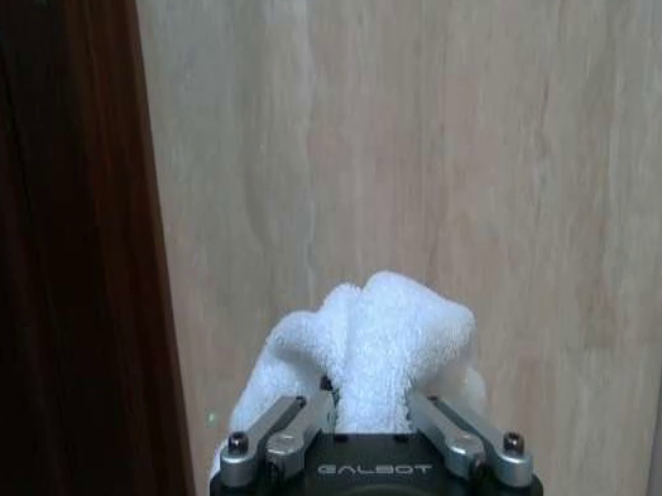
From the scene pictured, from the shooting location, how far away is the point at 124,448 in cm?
38.4

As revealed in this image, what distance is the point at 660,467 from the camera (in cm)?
40.0

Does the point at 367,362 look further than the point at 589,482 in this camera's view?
No

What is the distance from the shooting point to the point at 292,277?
1.242ft

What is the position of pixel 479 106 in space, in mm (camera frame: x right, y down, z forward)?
(129, -92, 356)

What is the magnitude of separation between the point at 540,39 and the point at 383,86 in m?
0.14

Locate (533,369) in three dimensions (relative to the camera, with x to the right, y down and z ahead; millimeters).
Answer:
(199, 89, 397)

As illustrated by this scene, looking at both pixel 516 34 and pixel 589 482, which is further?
pixel 589 482

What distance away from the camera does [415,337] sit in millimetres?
180

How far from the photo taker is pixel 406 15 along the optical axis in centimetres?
34.3

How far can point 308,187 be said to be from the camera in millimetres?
365

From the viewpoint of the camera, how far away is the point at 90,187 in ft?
1.12

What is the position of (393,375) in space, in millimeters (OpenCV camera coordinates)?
(26, 40, 172)

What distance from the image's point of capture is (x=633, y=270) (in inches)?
15.02

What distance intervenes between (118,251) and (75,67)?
11.3 centimetres

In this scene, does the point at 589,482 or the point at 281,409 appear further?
the point at 589,482

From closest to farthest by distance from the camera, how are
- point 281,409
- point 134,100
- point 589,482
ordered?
point 281,409 → point 134,100 → point 589,482

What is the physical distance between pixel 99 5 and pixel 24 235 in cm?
17.9

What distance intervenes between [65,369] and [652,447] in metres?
0.58

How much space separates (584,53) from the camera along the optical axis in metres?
0.35

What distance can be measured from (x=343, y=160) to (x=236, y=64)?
108 mm

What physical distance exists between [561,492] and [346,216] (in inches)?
12.49

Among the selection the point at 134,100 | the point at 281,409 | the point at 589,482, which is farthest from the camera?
the point at 589,482
